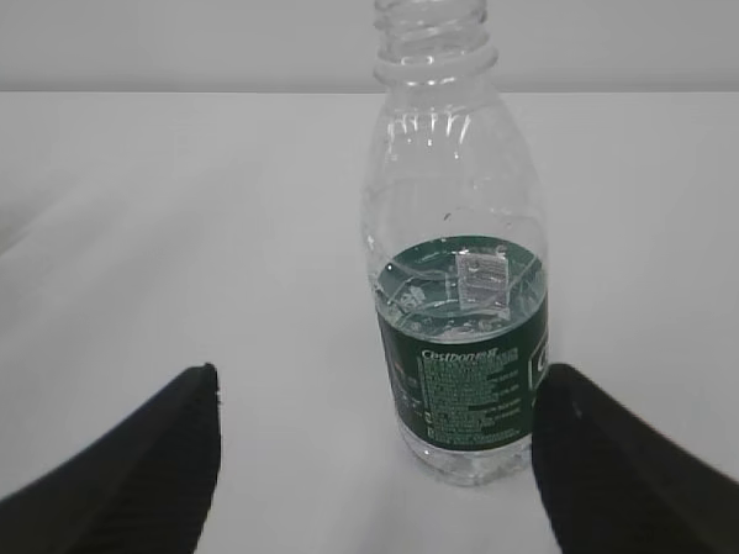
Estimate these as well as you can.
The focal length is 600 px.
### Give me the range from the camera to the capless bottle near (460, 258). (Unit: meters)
approximately 0.181 meters

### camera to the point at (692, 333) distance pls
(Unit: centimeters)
approximately 27.8 centimeters

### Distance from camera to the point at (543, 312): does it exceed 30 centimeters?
no

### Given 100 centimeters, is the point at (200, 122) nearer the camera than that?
yes

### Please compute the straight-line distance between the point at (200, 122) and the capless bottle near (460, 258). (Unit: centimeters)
approximately 43.2 centimeters

